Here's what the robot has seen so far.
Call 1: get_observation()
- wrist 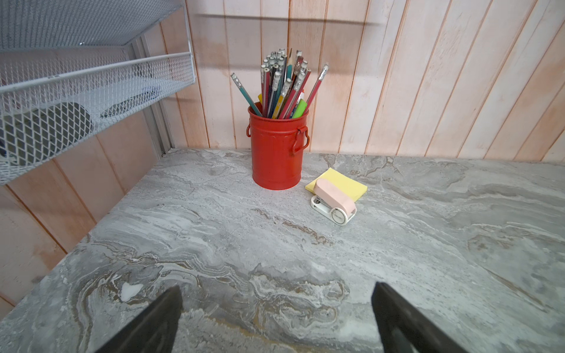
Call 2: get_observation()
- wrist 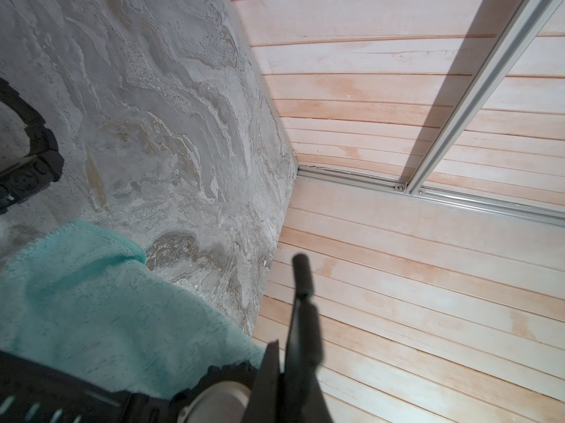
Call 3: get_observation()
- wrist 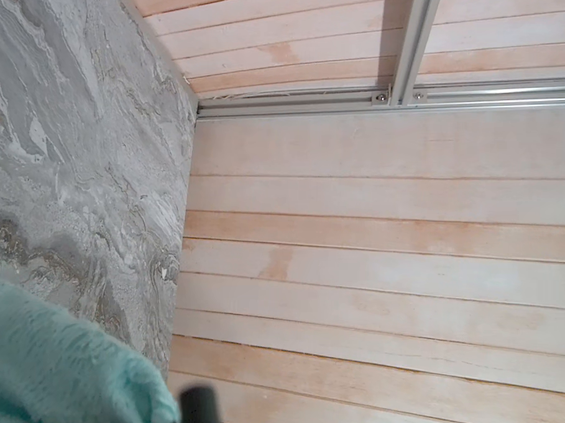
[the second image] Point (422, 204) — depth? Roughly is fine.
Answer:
75 cm
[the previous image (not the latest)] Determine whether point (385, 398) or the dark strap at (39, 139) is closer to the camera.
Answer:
the dark strap at (39, 139)
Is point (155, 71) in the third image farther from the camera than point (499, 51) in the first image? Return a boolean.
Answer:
true
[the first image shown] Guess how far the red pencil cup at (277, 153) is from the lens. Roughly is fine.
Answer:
30 cm
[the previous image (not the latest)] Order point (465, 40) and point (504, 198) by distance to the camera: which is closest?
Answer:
point (465, 40)
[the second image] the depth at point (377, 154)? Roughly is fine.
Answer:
67 cm
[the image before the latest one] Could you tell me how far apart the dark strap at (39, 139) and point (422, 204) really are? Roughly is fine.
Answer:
84 cm
